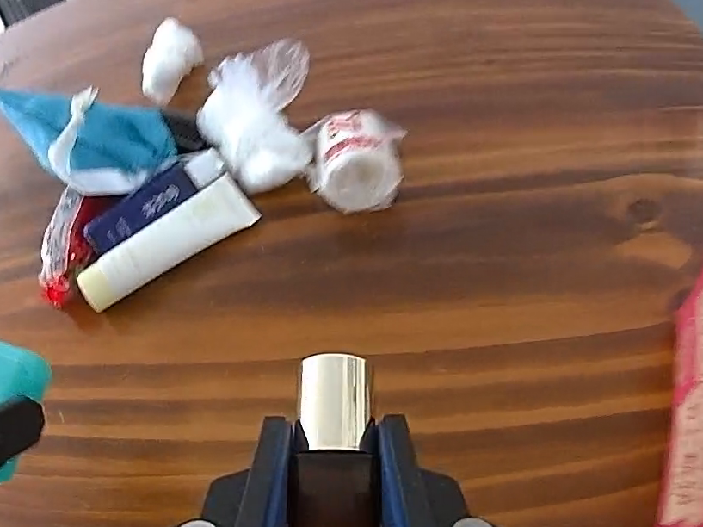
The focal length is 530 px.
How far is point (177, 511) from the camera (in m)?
0.200
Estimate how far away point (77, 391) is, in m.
0.245
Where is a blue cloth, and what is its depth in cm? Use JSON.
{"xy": [123, 138], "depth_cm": 28.0}
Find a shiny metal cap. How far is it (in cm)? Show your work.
Pixel: (333, 383)
Edges: (299, 401), (369, 401)
Apparent size = 369 − 299 = 70 px
Real size ≈ 1.6 cm
Depth = focal length × real size ÷ apparent size = 530 × 1.6 ÷ 70 = 12.1 cm
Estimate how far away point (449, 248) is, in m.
0.248
